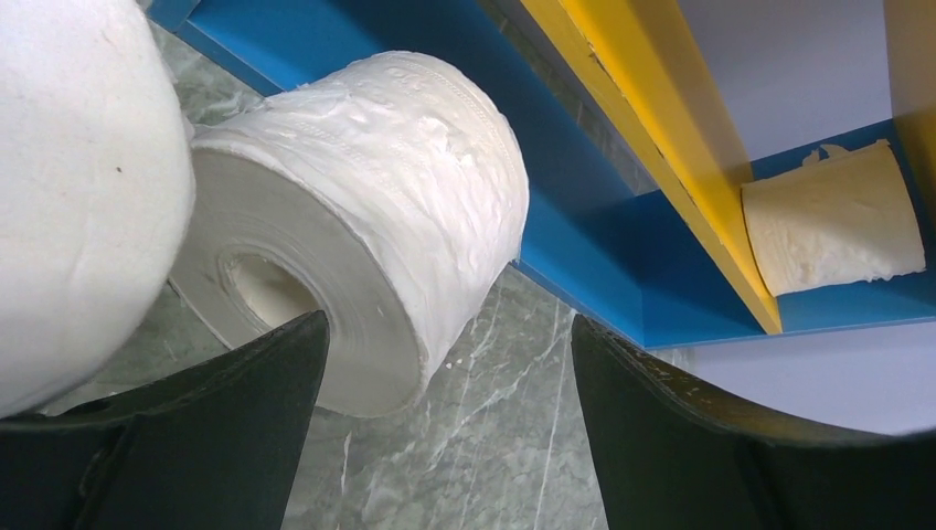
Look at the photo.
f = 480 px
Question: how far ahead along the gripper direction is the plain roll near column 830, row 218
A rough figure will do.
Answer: Around 0.18 m to go.

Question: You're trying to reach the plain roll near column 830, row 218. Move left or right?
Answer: Confirmed: right.

